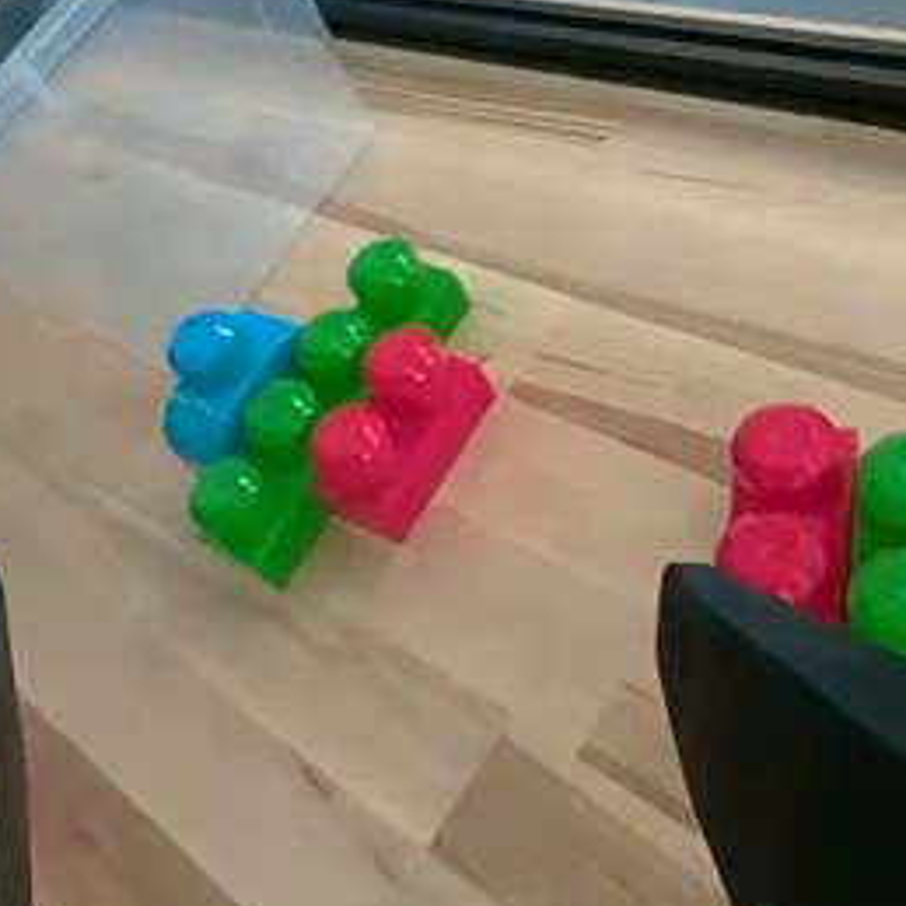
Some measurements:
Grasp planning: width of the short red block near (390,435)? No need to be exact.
About 38 mm.
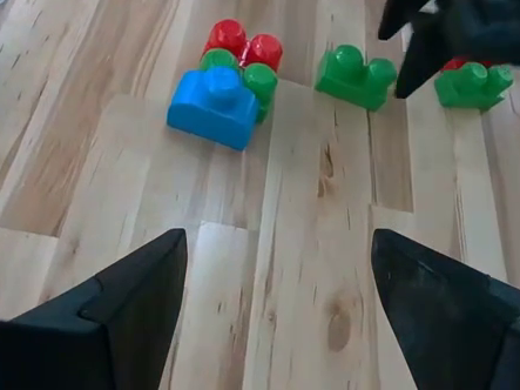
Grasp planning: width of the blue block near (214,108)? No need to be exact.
About 60 mm.
